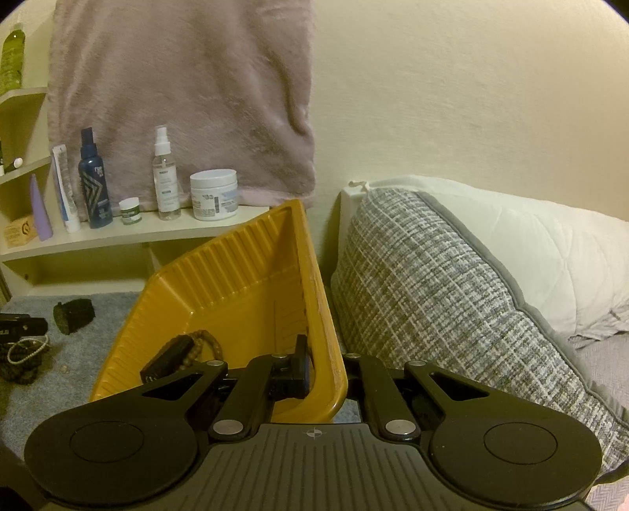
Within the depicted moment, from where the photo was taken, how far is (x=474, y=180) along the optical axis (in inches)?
19.56

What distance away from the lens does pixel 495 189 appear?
20.15 inches

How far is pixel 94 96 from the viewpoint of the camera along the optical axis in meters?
0.284

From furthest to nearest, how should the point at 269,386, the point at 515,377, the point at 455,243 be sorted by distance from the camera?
1. the point at 455,243
2. the point at 515,377
3. the point at 269,386

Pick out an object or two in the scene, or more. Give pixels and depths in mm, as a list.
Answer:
- pink towel (177, 98): 321 mm
- grey woven pillow (432, 295): 222 mm
- white pillow (530, 244): 349 mm
- yellow plastic tray (251, 275): 339 mm

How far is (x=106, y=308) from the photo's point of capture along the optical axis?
0.339 metres

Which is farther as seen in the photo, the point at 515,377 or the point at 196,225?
the point at 196,225

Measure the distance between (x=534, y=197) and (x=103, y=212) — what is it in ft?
2.811

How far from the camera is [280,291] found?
0.297 m

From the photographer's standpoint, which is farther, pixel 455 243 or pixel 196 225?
pixel 196 225

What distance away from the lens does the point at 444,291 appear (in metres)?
0.217

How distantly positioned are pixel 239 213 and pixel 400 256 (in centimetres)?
22.4

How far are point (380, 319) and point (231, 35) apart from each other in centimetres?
39.5

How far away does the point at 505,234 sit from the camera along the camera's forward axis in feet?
1.135

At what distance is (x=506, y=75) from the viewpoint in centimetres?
39.0

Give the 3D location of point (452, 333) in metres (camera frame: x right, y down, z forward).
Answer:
(0.102, 0.045, 0.197)

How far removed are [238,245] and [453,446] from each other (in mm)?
311

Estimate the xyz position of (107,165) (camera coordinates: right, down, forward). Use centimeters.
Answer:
(-31.1, -16.1, 34.4)
